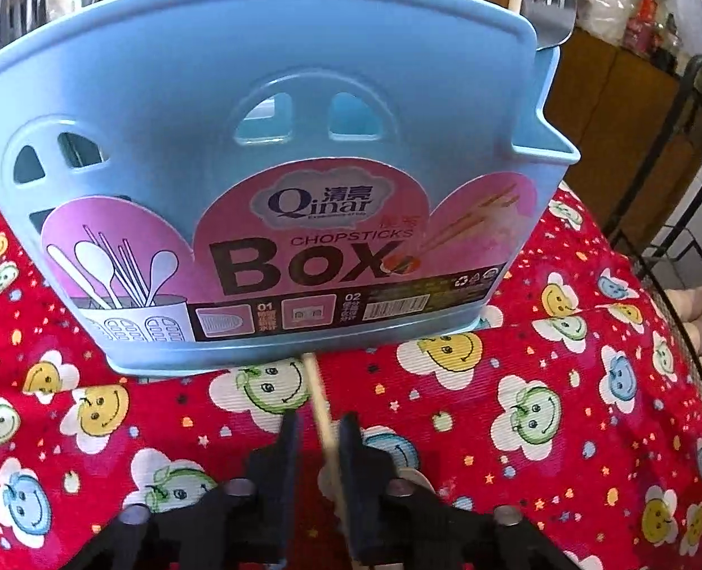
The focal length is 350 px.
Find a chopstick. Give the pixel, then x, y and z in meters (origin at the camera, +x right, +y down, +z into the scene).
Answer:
[324,428], at (-0.009, 0.051, 0.117)

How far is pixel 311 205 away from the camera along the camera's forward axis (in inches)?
3.11

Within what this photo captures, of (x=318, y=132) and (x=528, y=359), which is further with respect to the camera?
(x=528, y=359)

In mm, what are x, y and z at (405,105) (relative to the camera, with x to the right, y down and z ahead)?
(12, -39, 68)

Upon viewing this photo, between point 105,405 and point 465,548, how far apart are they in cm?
13.5

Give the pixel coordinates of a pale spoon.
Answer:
(423,480)

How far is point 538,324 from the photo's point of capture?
15.8cm

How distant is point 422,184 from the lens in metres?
0.086

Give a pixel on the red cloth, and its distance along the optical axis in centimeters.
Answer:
(527, 412), 13.1 centimeters

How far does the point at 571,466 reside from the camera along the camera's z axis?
0.392 feet

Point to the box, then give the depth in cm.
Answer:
(269, 169), 7.1 cm

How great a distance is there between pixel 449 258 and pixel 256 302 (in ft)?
0.215

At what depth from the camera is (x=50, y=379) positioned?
0.122 m

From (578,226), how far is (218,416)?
11.62 inches

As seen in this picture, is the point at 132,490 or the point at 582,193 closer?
the point at 132,490

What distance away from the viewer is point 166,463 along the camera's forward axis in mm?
97

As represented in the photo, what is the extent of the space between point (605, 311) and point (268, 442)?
0.669 ft

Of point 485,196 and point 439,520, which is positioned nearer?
point 439,520

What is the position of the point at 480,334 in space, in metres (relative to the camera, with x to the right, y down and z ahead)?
(0.059, 0.021, 0.149)

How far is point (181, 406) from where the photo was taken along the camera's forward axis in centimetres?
11.0

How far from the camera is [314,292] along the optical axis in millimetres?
111
